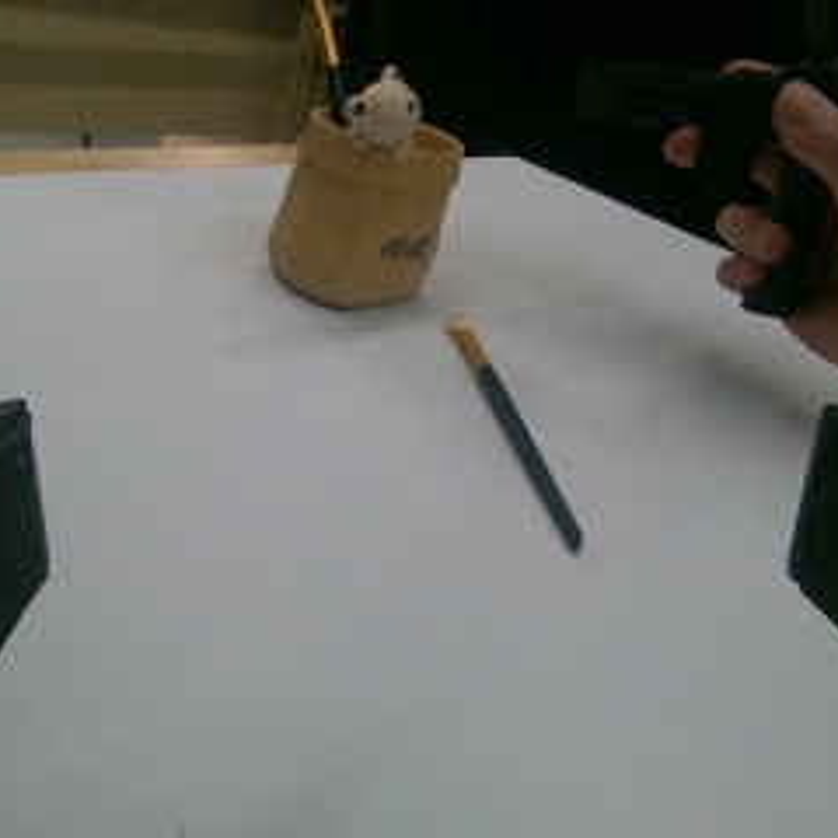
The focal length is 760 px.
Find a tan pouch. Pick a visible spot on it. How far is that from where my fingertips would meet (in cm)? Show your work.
Where the fingertips would meet: pixel (405, 432), depth ≈ 11.2 cm
Tan pouch: pixel (357, 225), depth ≈ 33.9 cm
Ahead = object depth - fingertip depth = 33.9 - 11.2 = 22.7 cm
Right of the fingertips ≈ -0.1 cm
Down from the fingertips ≈ -8.9 cm
Straight-line distance = sqrt(ahead^2 + right^2 + down^2) = sqrt(22.7^2 + (-0.1)^2 + (-8.9)^2) = 24.4 cm
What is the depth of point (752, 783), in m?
0.190
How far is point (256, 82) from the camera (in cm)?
187.3
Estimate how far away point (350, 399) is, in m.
0.297
